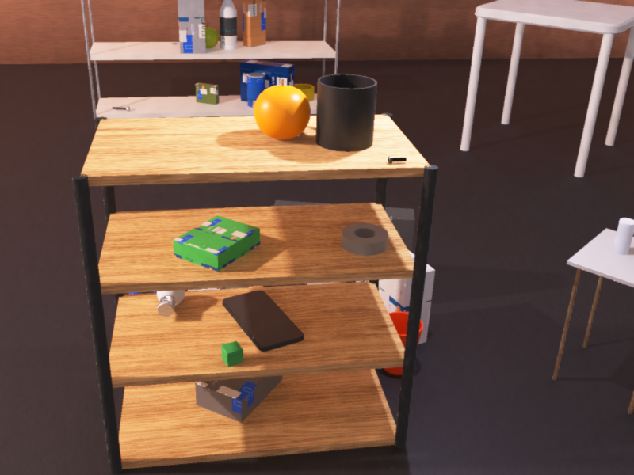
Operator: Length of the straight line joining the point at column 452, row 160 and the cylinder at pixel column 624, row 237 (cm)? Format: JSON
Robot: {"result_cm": 114.2}
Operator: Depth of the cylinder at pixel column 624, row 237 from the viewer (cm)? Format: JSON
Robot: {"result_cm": 118.2}
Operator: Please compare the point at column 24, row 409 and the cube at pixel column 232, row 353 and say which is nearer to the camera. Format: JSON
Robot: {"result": "cube at pixel column 232, row 353"}
